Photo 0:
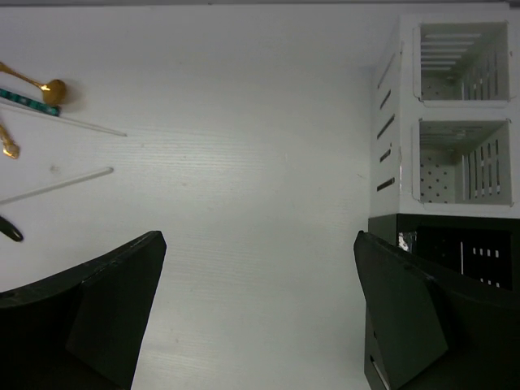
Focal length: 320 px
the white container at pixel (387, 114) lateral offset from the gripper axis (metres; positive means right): 0.134
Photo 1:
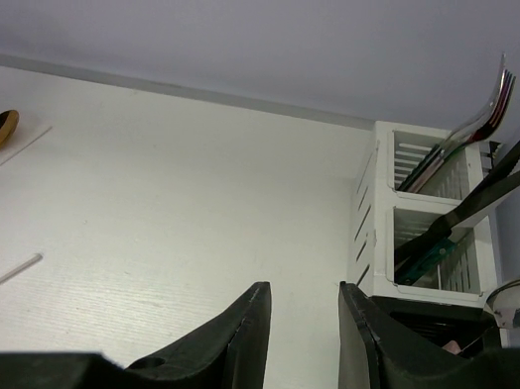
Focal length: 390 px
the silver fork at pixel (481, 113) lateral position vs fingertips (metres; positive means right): 0.167
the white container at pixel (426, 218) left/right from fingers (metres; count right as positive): 0.112
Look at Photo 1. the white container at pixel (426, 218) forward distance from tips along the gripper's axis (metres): 0.167
